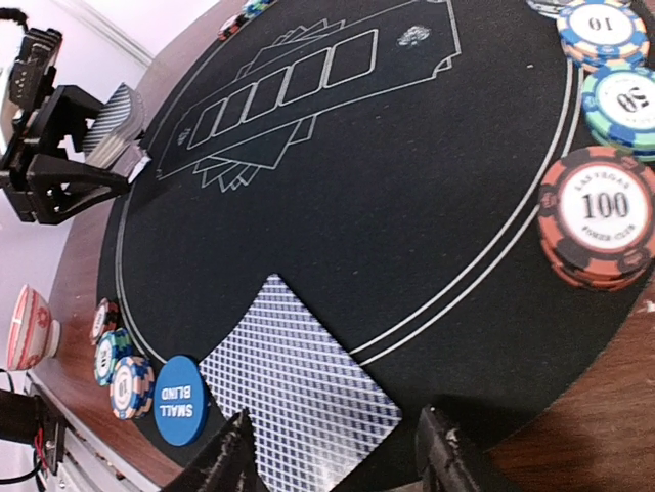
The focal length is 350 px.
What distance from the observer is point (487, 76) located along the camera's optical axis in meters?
0.132

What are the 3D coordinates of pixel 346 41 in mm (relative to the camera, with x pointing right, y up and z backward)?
(9, 133, -203)

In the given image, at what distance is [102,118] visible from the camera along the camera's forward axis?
220 millimetres

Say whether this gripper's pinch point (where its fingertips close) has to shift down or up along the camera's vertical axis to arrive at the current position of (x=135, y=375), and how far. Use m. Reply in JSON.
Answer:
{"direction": "down", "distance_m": 0.022}

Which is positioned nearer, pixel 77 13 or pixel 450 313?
pixel 450 313

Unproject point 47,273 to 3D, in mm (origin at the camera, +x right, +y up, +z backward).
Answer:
(-489, -51, -455)

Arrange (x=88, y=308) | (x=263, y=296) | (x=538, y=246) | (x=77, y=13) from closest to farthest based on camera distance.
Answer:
(x=538, y=246) < (x=263, y=296) < (x=88, y=308) < (x=77, y=13)

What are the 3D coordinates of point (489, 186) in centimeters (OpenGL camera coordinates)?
(5.6, 2.0, -11.4)

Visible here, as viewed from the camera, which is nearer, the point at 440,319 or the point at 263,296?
the point at 440,319

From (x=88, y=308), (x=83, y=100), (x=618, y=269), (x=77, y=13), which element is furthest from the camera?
(x=77, y=13)

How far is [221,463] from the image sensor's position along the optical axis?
0.064 meters

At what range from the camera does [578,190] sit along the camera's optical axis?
0.261 ft

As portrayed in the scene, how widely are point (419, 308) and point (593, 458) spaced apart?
0.248 ft

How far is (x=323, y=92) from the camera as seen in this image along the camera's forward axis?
0.629 feet

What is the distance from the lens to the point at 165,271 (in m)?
0.213

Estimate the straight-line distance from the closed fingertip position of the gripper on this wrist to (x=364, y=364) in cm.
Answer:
2.8

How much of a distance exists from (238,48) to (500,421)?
0.371 m

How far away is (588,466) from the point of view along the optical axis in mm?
65

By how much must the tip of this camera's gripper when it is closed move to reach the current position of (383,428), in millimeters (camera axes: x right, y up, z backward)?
(15, -5, -9)

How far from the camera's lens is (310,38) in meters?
0.233

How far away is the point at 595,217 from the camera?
75 mm

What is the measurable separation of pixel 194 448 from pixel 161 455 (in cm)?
4.0

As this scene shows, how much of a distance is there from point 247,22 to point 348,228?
1.122 ft

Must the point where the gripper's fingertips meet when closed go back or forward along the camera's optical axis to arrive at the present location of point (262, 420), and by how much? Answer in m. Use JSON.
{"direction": "forward", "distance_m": 0.034}

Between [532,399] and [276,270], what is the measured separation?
11.5cm

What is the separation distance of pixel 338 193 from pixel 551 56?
0.117 m
